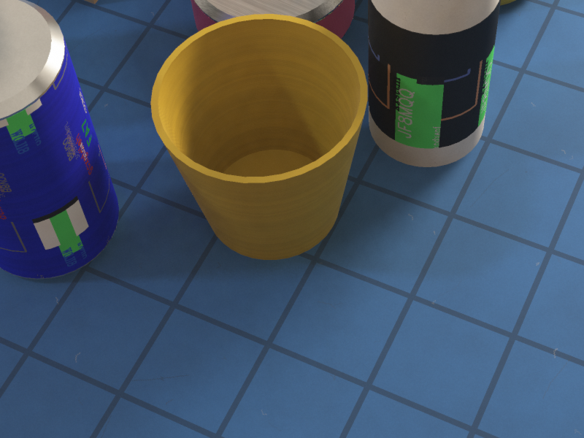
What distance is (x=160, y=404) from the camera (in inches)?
19.09

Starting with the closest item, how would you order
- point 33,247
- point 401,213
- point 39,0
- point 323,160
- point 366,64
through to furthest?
point 323,160, point 33,247, point 401,213, point 366,64, point 39,0

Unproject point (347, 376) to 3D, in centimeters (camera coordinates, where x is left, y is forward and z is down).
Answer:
(-2.4, 48.7, 6.7)

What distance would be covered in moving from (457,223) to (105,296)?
0.540ft

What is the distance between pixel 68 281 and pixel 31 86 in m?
0.123

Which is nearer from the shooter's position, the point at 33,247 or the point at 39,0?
the point at 33,247

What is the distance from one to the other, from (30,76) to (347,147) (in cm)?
12.7

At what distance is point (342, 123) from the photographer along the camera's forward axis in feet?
1.656

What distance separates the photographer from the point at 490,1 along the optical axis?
1.521 feet

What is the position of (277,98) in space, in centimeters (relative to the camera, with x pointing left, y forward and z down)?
(0.7, 52.6, -5.6)

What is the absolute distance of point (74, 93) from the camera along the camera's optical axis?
1.489 ft

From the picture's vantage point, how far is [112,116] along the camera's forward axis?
57.3 cm

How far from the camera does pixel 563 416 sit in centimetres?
47.1

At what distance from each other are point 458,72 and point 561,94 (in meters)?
0.097

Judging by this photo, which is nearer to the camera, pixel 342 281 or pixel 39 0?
pixel 342 281

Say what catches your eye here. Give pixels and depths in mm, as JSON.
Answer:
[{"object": "cup", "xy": [263, 127], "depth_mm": 539}]

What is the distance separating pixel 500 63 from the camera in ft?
1.892

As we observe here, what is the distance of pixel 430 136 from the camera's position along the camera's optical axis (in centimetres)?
52.4
